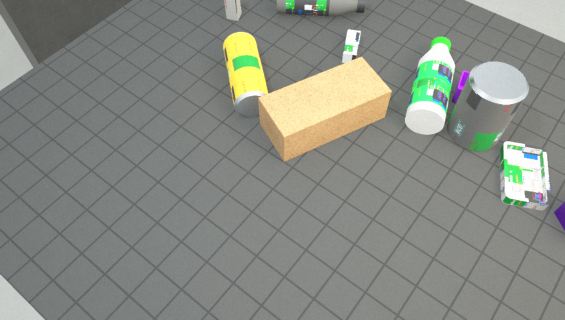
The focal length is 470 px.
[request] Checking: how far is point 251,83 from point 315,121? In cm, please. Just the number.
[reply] 11.6
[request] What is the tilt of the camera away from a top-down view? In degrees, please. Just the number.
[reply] 34
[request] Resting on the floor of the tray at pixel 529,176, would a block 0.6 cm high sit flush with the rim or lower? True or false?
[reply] true
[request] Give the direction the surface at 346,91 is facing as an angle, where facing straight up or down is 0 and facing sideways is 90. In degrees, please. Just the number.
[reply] 0
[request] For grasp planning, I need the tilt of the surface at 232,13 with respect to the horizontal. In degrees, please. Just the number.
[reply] 90
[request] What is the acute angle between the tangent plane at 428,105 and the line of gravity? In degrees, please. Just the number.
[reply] 84
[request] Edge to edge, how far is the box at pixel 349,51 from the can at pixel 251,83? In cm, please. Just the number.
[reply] 13.4
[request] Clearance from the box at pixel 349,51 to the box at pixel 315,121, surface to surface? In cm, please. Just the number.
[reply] 4.2
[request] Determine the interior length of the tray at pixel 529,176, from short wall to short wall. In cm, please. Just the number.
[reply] 8.5
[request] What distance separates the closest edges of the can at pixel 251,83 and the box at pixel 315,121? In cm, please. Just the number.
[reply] 0.9
